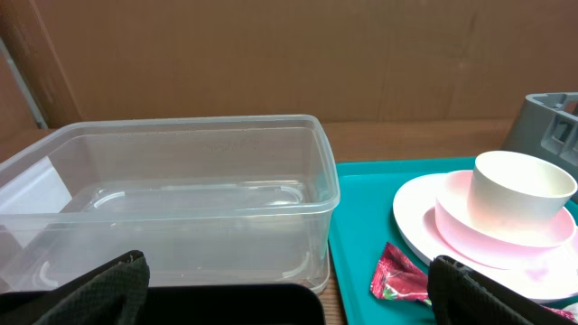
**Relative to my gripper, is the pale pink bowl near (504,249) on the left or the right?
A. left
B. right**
B.

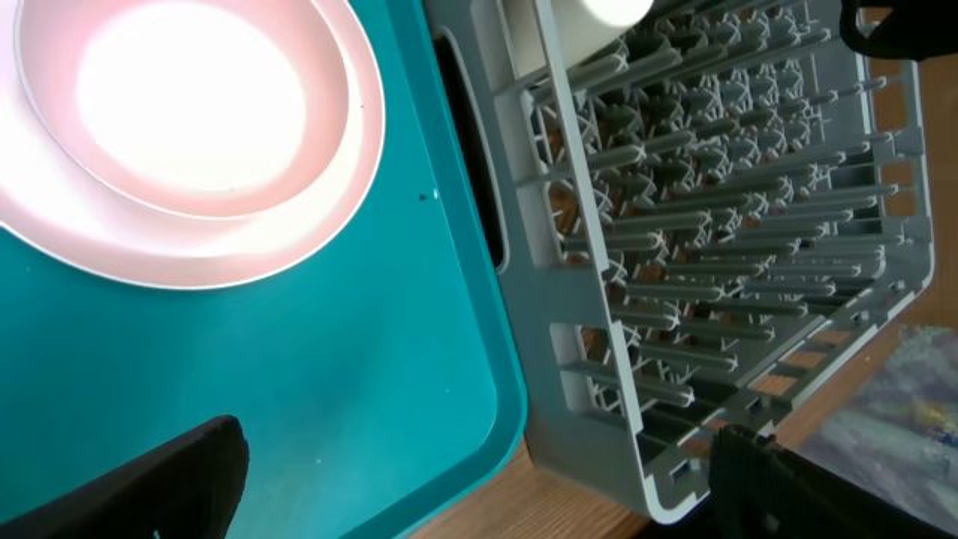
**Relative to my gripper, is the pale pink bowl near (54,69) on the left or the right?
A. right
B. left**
B.

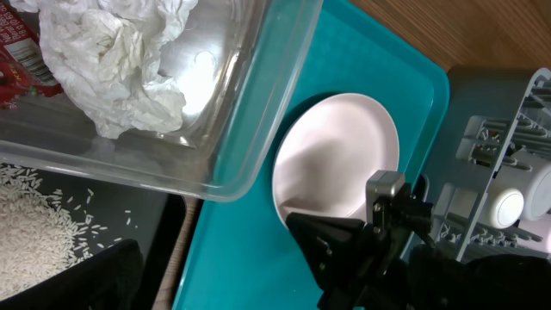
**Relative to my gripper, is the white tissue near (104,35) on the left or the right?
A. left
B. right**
A.

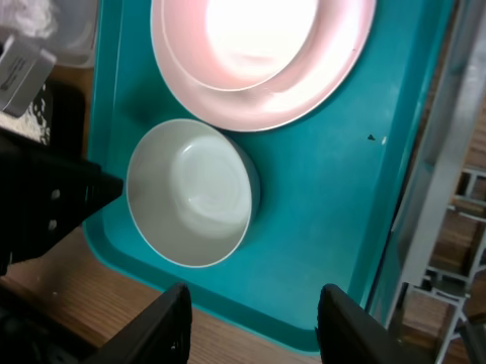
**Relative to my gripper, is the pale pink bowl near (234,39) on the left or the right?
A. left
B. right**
A.

